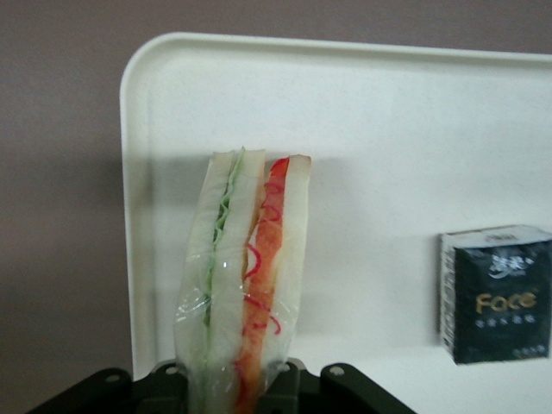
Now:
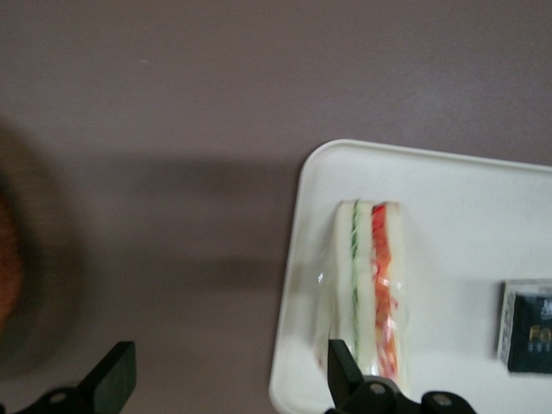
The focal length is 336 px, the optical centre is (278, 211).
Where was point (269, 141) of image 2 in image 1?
[74, 51]
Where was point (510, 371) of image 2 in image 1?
[457, 362]
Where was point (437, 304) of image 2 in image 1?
[351, 275]
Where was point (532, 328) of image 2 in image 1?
[480, 297]
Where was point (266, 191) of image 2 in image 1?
[84, 130]
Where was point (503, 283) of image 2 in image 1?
[438, 237]
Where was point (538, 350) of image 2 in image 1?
[491, 326]
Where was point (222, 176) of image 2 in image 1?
[14, 111]
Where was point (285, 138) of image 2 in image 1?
[98, 44]
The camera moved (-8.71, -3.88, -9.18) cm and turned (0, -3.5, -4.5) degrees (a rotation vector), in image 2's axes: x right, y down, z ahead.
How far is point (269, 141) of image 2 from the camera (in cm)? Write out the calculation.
Match in image 1: (74, 51)
Lens distortion: small
Without the rotation = (74, 51) rotated by (0, 3.5, 4.5) degrees = (114, 42)
Shift in x = 114 - 269 = -155 px
Pixels from centre = 114 - 278 = -164 px
Depth = (focal length × move right - pixels from centre × move ahead) / shift = (336 × (-8.71) - (-164) × (-9.18)) / (-155) = (-2926.56 - 1505.52) / (-155) = -4432.08 / (-155) = 28.6 cm
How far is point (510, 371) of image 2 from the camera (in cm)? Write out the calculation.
Match in image 1: (457, 362)
Lens distortion: small
Without the rotation = (457, 362) rotated by (0, 3.5, 4.5) degrees = (471, 382)
Shift in x = 471 - 510 = -39 px
Pixels from centre = 471 - 278 = 193 px
Depth = (focal length × move right - pixels from centre × move ahead) / shift = (336 × (-8.71) - 193 × (-9.18)) / (-39) = (-2926.56 - (-1771.74)) / (-39) = -1154.82 / (-39) = 29.6 cm
